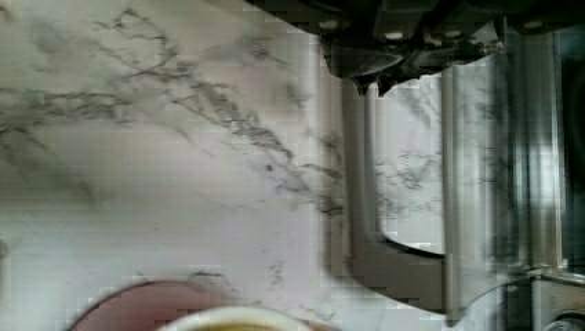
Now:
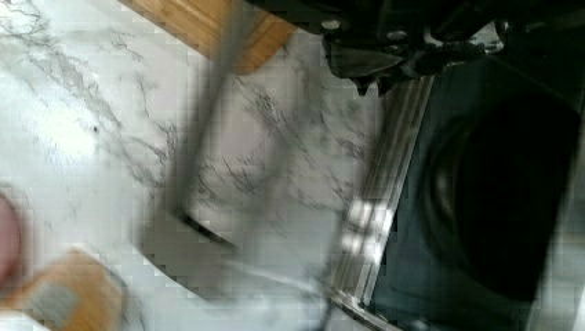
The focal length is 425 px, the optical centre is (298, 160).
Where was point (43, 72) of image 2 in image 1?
[193, 113]
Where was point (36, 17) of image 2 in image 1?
[161, 40]
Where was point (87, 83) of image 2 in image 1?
[244, 113]
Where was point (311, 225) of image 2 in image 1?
[473, 201]
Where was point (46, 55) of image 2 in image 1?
[189, 90]
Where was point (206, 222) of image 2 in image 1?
[394, 234]
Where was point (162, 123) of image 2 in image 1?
[326, 137]
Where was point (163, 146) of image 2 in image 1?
[334, 164]
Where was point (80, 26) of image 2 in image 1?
[215, 41]
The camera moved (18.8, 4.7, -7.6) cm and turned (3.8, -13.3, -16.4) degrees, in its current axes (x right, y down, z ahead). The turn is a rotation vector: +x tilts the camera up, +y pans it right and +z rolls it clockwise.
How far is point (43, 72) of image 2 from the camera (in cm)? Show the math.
Match in image 1: (193, 113)
Lens distortion: small
Corrected for the turn = (193, 113) rotated by (-3.8, 13.3, 16.4) degrees = (306, 129)
Parallax in x = 306 - 43 = 263 px
Pixels from centre = 306 - 298 = 8 px
Depth = (focal length * move right - pixels from centre * move ahead) / parallax = (425 * 18.8 - 8 * (-7.6)) / 263 = (7990 - (-60.8)) / 263 = 8050.8 / 263 = 30.6 cm
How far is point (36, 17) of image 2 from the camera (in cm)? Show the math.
Match in image 1: (161, 40)
Lens distortion: small
Corrected for the turn = (161, 40) rotated by (-3.8, 13.3, 16.4) degrees = (297, 55)
Parallax in x = 297 - 36 = 261 px
Pixels from centre = 297 - 298 = -1 px
Depth = (focal length * move right - pixels from centre * move ahead) / parallax = (425 * 18.8 - (-1) * (-7.6)) / 261 = (7990 - 7.6) / 261 = 7982.4 / 261 = 30.6 cm
